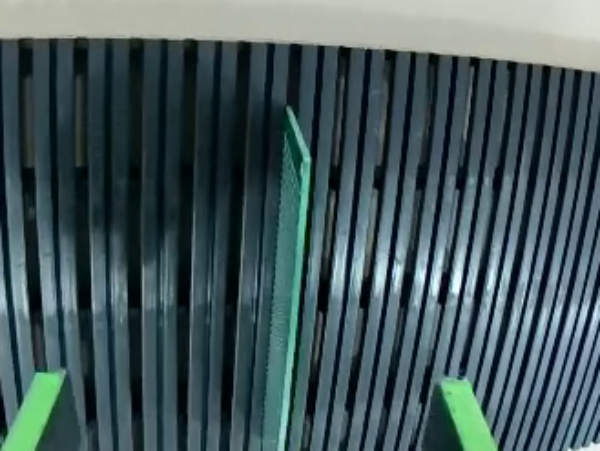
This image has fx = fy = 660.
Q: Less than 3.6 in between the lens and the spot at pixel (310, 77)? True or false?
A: false
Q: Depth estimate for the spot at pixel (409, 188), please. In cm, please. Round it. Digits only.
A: 22
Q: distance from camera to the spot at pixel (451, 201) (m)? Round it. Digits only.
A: 0.23
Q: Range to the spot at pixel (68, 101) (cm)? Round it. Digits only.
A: 18
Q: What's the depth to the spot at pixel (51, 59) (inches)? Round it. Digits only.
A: 7
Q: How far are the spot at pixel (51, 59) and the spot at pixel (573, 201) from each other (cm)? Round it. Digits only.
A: 20
